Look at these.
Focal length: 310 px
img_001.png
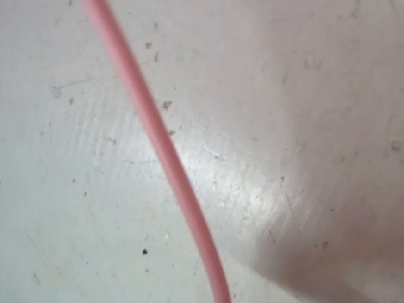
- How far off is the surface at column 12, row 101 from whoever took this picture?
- The camera is 15.4 cm from the surface at column 12, row 101.
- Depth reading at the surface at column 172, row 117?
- The surface at column 172, row 117 sits about 11.5 cm away.
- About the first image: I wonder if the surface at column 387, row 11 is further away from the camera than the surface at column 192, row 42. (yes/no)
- No
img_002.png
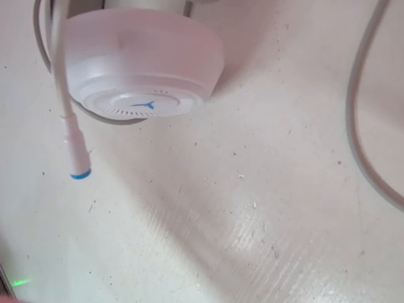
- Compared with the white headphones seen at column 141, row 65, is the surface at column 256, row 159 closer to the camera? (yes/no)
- No
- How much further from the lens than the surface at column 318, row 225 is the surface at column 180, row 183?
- About 7.3 cm.
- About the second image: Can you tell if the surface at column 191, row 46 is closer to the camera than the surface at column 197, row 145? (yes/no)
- Yes
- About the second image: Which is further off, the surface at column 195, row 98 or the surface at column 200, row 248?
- The surface at column 200, row 248 is more distant.
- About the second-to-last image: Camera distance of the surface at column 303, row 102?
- Roughly 9.2 cm from the viewpoint.
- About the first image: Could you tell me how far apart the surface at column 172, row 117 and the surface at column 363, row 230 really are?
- It comes to 7.3 cm.
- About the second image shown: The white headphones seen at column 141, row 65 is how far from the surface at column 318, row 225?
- ~12.7 cm
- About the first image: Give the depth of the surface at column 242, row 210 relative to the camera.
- The surface at column 242, row 210 sits about 11.0 cm away.
